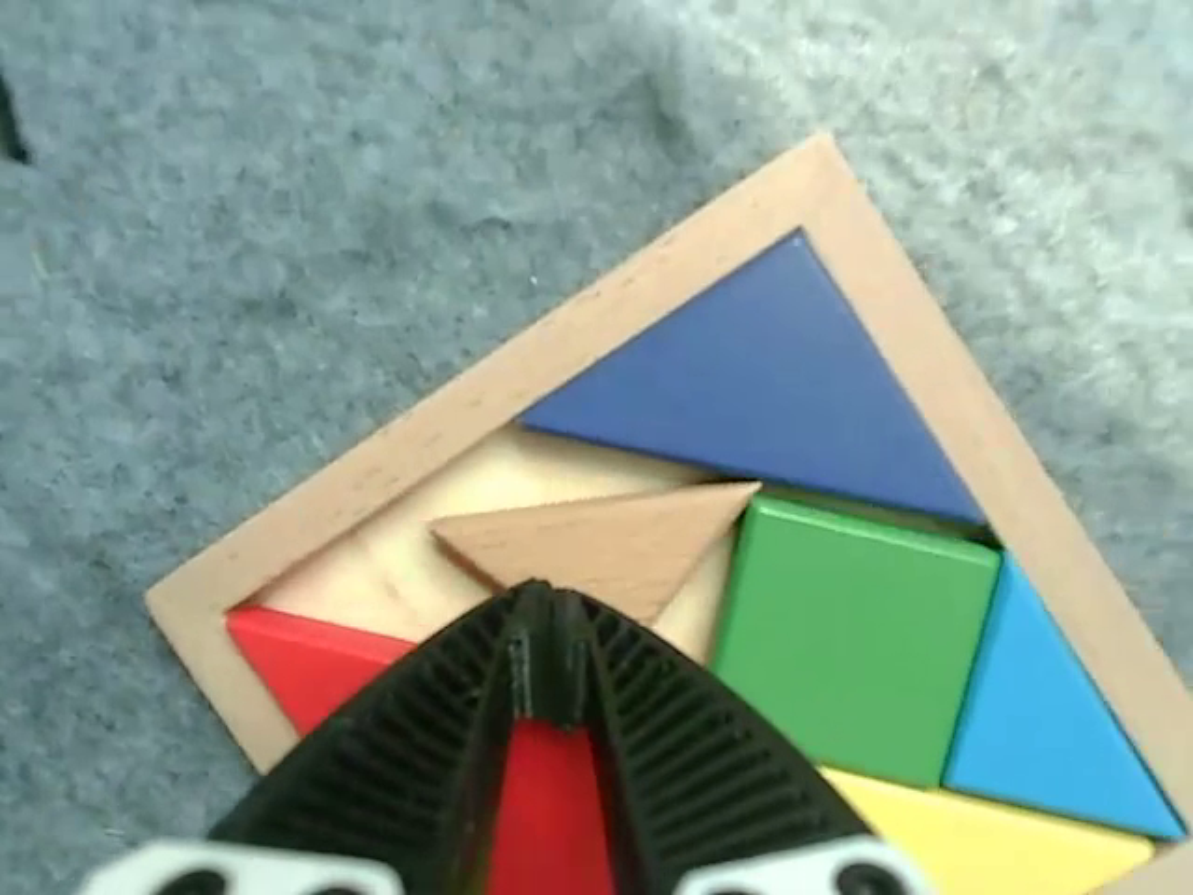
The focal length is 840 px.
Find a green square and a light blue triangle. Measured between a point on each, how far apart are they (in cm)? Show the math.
Green square: pixel (858, 636), depth ≈ 12.0 cm
Light blue triangle: pixel (1054, 737), depth ≈ 12.0 cm
Difference in the image plane ≈ 3.1 cm
Depth difference = 12.0 − 12.0 = 0.0 cm
Distance = √(difference in the image plane² + depth difference²) = √(3.1² + 0.0²) = 3.1 cm
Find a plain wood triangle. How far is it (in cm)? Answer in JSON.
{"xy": [597, 541], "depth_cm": 11.9}
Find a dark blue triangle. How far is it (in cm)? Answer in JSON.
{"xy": [746, 392], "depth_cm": 11.8}
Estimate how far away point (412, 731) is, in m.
0.09
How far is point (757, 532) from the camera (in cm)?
11.9
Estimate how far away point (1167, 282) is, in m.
0.12
